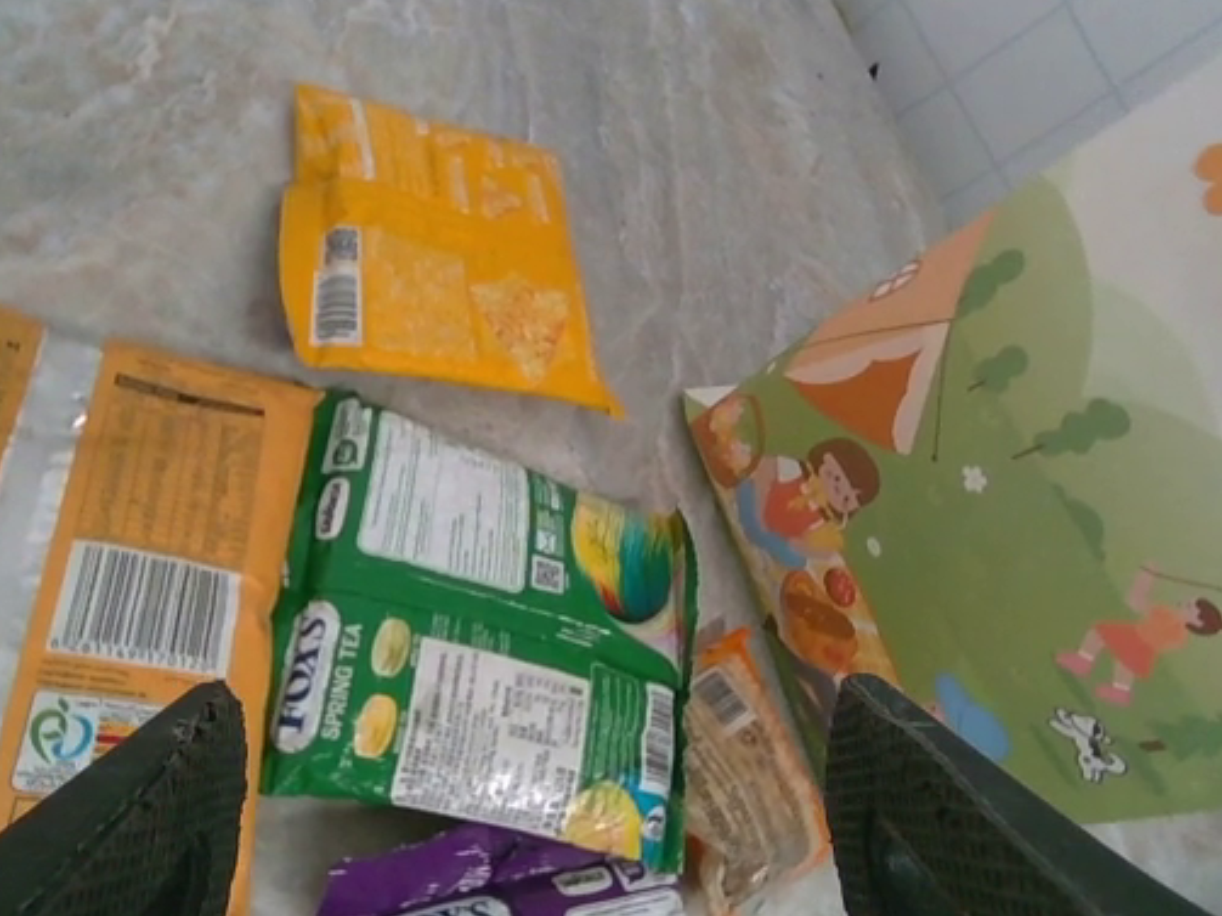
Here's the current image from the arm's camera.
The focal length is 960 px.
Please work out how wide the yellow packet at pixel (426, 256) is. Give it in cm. 12.3
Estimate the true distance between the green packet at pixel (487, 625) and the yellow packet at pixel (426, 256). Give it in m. 0.140
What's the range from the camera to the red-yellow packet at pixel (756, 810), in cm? 34.4
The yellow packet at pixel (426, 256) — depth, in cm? 36.1
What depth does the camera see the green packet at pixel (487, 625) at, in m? 0.305
